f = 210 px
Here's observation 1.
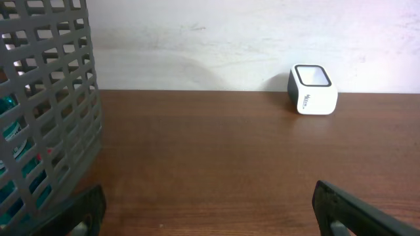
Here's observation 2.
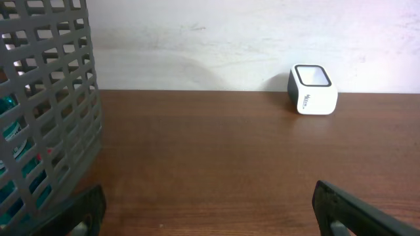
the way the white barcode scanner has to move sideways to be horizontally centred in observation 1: left.
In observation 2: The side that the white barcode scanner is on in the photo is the right.
